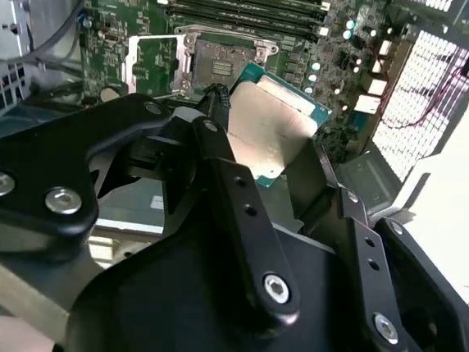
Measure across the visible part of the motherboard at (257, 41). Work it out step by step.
Real size ≈ 27.9 cm
Edge pixels: (83, 37), (367, 45)
Size in pixels = √((367 - 83)² + (45 - 37)²) = 284 px
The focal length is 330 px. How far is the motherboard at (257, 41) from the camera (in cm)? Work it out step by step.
Distance from the camera = focal length · real size / size in pixels = 330 · 27.9 / 284 = 32.4 cm
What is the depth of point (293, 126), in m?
0.155
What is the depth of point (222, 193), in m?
0.083
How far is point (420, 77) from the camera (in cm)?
26.9
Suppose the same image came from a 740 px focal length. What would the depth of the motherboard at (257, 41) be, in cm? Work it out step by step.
Distance from the camera = focal length · real size / size in pixels = 740 · 27.9 / 284 = 72.7 cm
